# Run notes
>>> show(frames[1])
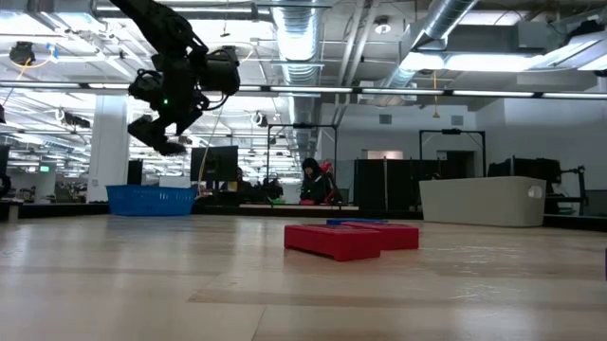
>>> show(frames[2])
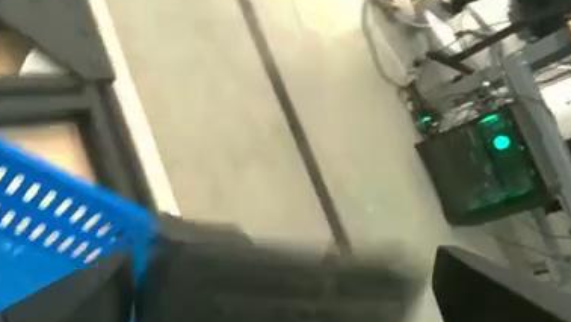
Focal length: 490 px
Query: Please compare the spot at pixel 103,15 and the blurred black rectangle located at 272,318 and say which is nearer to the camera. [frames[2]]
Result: the blurred black rectangle located at 272,318
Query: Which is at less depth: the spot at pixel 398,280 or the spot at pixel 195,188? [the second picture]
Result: the spot at pixel 398,280
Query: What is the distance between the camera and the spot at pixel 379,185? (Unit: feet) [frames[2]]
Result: 7.3ft
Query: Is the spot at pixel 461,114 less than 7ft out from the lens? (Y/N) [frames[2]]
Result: N
